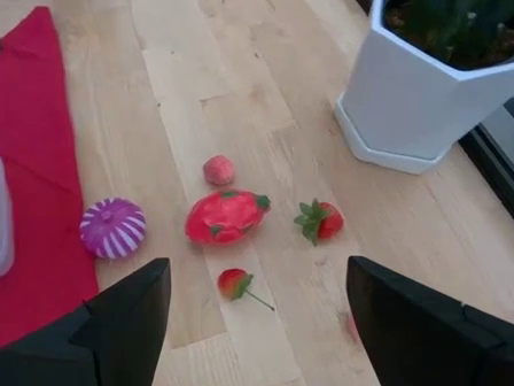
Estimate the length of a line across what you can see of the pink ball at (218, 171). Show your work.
Real size ≈ 3.1 cm
Opposite edges: (203, 174), (235, 169)
Size in pixels = √((235 - 203)² + (174 - 169)²) = 32 px
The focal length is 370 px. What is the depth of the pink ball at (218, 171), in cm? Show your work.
Distance = focal length · real size / size in pixels = 370 · 3.1 / 32 = 35.8 cm
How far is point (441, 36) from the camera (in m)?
0.28
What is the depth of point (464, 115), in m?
0.30
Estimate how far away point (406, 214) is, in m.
0.36
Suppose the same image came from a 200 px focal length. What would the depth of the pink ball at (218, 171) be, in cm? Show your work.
Distance = focal length · real size / size in pixels = 200 · 3.1 / 32 = 19.4 cm
